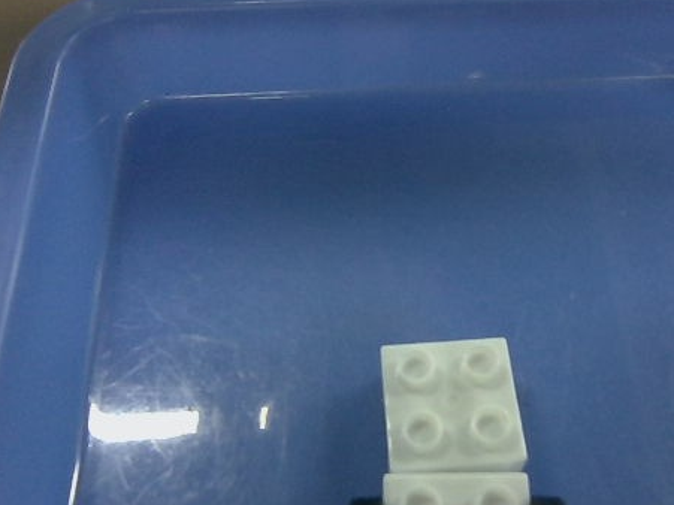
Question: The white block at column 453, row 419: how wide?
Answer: 31 mm

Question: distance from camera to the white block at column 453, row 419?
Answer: 162 mm

